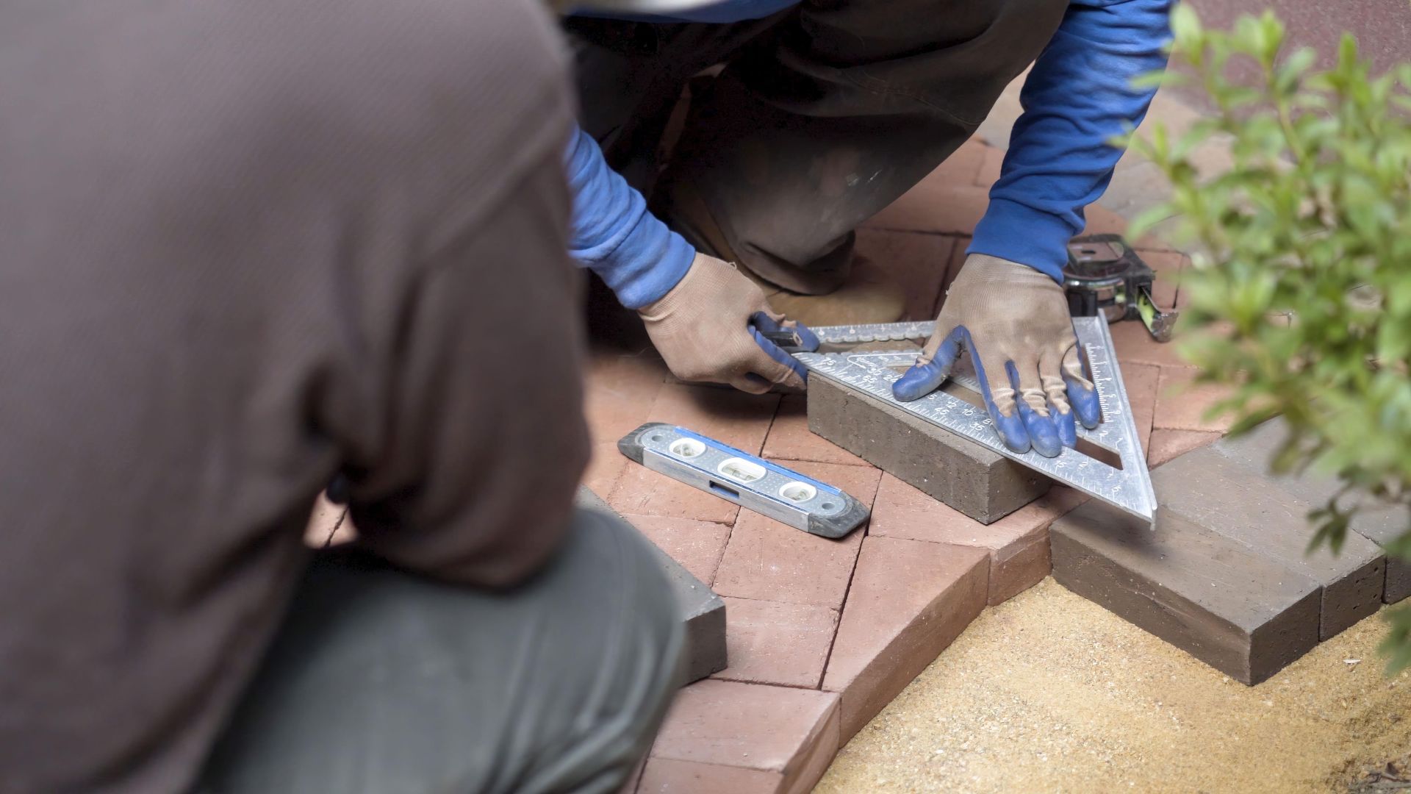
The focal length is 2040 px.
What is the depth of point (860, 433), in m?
1.423
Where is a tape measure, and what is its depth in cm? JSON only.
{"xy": [1113, 284], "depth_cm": 153.9}
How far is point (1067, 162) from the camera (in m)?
1.456
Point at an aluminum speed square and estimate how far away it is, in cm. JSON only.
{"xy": [977, 420], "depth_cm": 137.4}
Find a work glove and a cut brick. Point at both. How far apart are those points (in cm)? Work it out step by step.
Work glove: pixel (1010, 355), depth ≈ 139.8 cm
Cut brick: pixel (1190, 588), depth ≈ 129.9 cm
Offset in the image plane ≈ 18.1 cm
Depth offset = 139.8 - 129.9 = 9.9 cm
Distance = √(offset in the image plane² + depth offset²) = √(18.1² + 9.9²) = 20.6 cm
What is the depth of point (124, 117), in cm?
82.2
